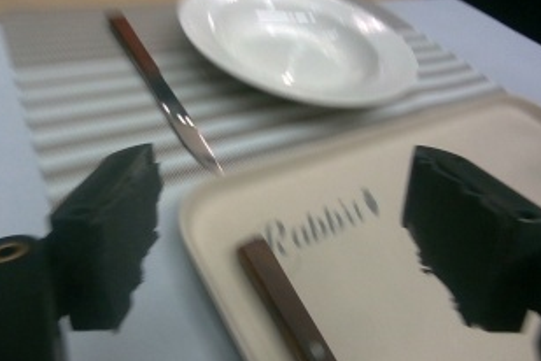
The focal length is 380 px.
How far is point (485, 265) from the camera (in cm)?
7.3
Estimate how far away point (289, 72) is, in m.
0.336
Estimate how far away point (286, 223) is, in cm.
22.2
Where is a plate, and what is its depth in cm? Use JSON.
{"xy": [296, 41], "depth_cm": 38.0}
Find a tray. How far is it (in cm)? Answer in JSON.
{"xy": [379, 305], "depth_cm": 19.7}
